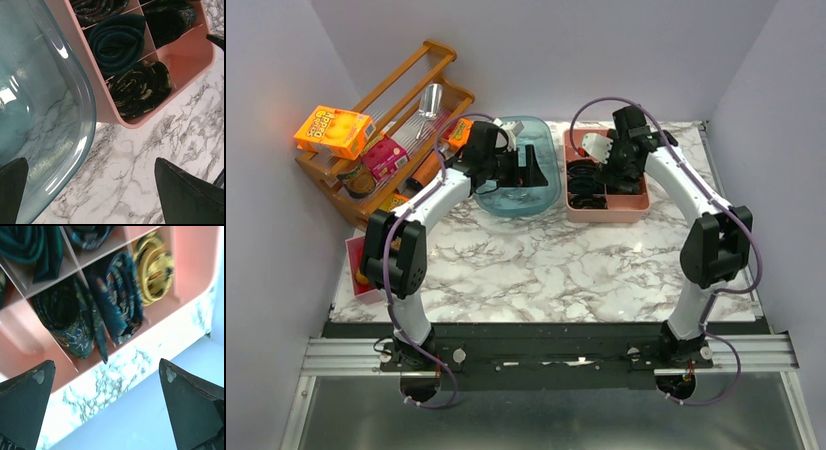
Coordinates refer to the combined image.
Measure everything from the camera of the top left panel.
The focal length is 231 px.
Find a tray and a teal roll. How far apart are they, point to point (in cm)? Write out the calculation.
Tray: at (191, 54), depth ~ 38.9 cm
Teal roll: at (118, 40), depth ~ 26.7 cm
Offset in the image plane ~ 13.8 cm
Depth offset = 38.9 - 26.7 = 12.2 cm
Straight-line distance = sqrt(offset in the image plane**2 + depth offset**2) = sqrt(13.8**2 + 12.2**2) = 18.4 cm
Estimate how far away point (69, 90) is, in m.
0.310
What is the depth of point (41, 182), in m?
0.291
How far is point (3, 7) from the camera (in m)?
0.259
